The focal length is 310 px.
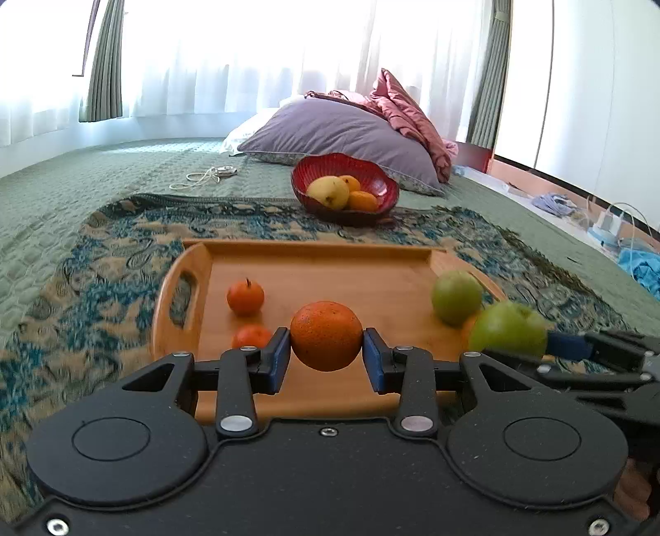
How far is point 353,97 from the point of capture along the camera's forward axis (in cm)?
114.0

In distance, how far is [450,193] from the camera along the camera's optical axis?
964 mm

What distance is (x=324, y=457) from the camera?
0.167 ft

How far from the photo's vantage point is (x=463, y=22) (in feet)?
4.241

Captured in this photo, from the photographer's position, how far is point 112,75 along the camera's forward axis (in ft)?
3.354

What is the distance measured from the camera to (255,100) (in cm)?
139.9

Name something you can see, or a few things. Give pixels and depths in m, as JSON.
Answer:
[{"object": "orange", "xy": [326, 335], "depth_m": 0.133}]

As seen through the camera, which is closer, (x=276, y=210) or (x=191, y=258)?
(x=191, y=258)

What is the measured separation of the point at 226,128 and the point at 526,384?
166.1cm

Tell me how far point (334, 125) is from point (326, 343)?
928mm

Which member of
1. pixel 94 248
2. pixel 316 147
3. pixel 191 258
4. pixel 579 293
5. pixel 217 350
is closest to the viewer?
pixel 217 350

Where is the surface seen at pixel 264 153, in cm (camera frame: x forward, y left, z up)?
(94.7, 20.8, 34.5)

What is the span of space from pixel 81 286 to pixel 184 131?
1.430 m

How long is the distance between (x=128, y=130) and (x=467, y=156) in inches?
79.48

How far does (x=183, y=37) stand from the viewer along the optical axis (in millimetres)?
1137

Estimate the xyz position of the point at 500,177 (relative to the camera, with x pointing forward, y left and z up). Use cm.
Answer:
(152.9, -98.6, 47.4)

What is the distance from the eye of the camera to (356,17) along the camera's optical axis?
4.072ft

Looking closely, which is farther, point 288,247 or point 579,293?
point 579,293
